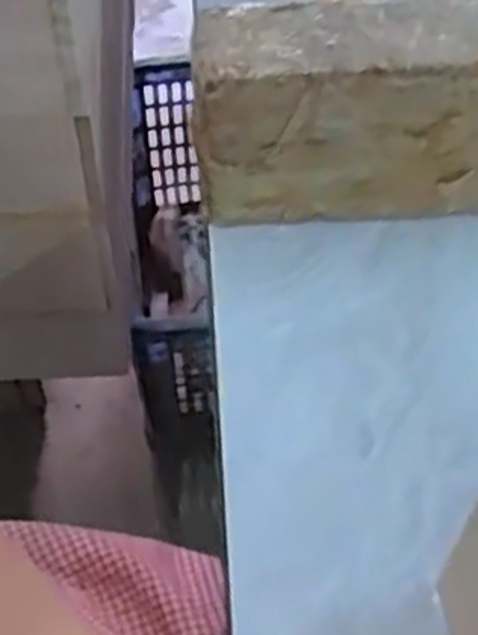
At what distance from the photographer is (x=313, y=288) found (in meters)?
0.45

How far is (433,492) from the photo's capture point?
410mm

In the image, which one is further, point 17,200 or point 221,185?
point 17,200

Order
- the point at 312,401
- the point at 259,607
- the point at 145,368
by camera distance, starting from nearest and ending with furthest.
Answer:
the point at 259,607, the point at 312,401, the point at 145,368

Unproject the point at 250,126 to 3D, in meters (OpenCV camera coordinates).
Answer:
(0.005, -0.077, 0.403)

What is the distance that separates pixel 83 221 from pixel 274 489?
0.21 meters

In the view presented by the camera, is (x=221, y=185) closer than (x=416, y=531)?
No

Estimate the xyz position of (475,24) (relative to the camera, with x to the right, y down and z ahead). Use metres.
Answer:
(0.092, -0.114, 0.396)

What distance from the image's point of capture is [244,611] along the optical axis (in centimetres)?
38.3

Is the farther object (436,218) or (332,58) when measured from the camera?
(436,218)

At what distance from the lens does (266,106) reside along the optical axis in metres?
0.40

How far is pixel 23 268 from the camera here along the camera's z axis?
58.3 cm

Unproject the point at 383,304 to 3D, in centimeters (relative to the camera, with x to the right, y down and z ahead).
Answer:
(6.2, -0.6, 44.9)

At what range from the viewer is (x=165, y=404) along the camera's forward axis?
1064 millimetres

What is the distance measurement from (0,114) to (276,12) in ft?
0.47

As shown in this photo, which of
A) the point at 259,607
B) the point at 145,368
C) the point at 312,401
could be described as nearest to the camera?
the point at 259,607

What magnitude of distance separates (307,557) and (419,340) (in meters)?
0.11

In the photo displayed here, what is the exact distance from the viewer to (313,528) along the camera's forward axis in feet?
1.31

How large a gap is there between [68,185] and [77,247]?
0.06 meters

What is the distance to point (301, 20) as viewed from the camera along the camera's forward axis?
399 mm

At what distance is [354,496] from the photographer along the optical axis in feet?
1.33

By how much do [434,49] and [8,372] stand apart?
399 millimetres
